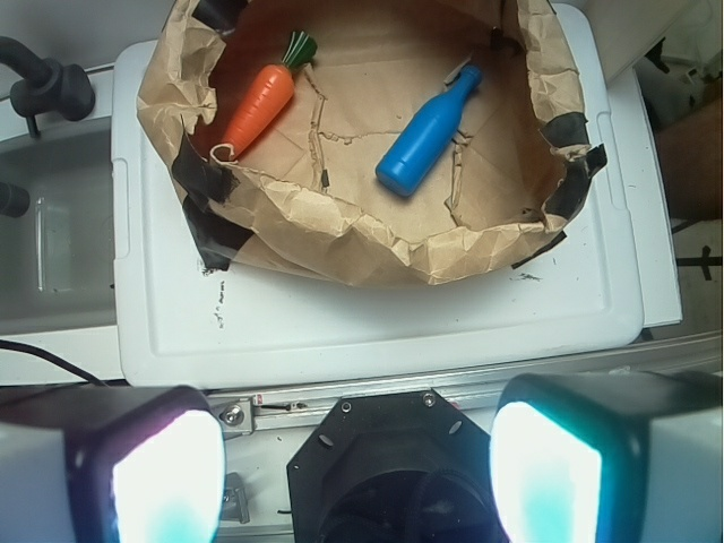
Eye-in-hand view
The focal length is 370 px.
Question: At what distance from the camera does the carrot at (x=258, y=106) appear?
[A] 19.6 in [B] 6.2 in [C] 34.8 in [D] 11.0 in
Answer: D

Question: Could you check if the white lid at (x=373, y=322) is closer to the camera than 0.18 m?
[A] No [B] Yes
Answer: A

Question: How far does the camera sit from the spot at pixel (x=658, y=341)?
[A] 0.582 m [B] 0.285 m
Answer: B

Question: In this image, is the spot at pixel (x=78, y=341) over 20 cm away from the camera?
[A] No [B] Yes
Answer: B

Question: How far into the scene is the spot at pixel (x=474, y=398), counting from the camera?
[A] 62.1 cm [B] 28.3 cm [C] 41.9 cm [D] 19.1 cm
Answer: B

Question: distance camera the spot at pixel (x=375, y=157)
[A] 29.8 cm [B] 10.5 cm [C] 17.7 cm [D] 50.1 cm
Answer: A

